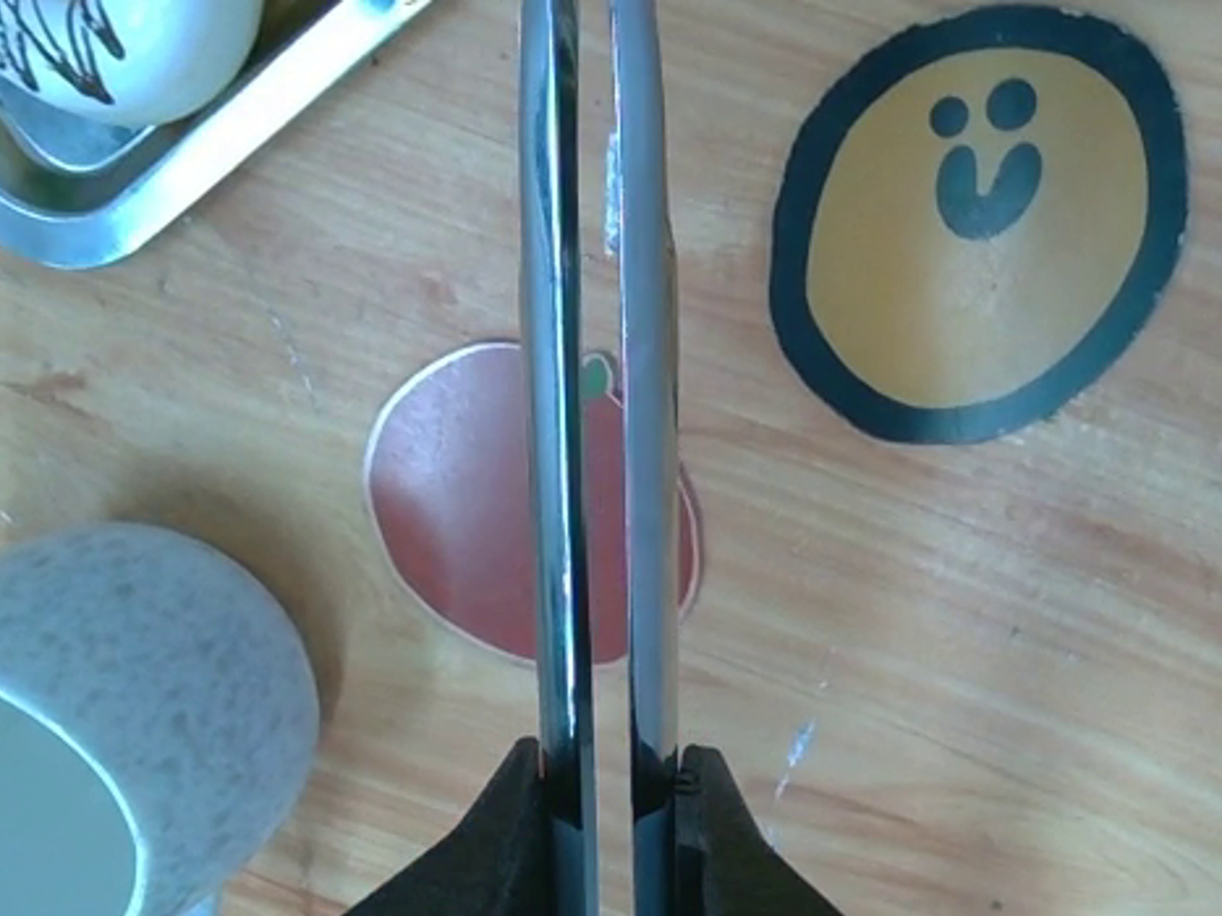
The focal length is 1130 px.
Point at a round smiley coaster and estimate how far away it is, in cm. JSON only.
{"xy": [979, 202], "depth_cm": 23.3}
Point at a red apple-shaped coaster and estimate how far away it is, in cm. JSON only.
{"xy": [448, 446], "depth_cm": 27.8}
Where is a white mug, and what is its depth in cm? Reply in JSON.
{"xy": [69, 731], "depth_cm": 22.5}
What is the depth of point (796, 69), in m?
0.230
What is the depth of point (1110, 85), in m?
0.220
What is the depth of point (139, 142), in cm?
25.8
